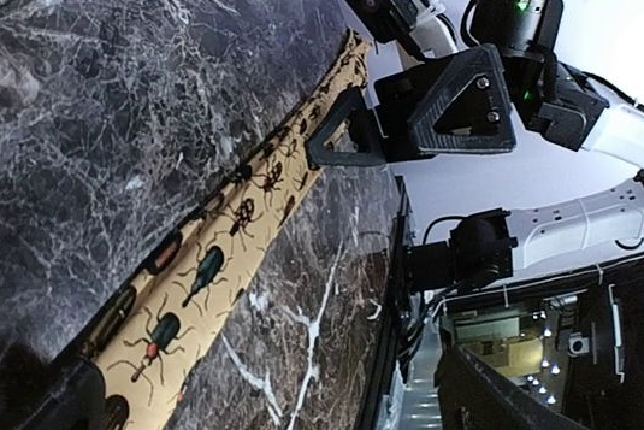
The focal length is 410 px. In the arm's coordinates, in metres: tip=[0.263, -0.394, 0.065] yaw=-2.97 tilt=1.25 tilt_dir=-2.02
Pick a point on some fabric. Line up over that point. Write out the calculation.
Fabric: pixel (164, 320)
Where the gripper would land: (147, 373)
Error right in the picture ~ 0.008 m
Error up in the picture ~ 0.018 m
Picture right, in the arm's axes = (cos(yaw), sin(yaw)) = (cos(-2.97), sin(-2.97)) = (-0.985, -0.171)
Picture up, in the arm's axes = (-sin(yaw), cos(yaw)) = (0.171, -0.985)
Move = error right * picture right + error up * picture up = 0.008 * (-0.985, -0.171) + 0.018 * (0.171, -0.985) = (-0.005, -0.019) m
New position = tip + move = (0.263, -0.394) + (-0.005, -0.019) = (0.258, -0.413) m
Distance to move = sqrt((-0.005)**2 + (-0.019)**2) = 0.01965 m
Already lined up (within 0.02 m)? 0.01965 < 0.02, so yes
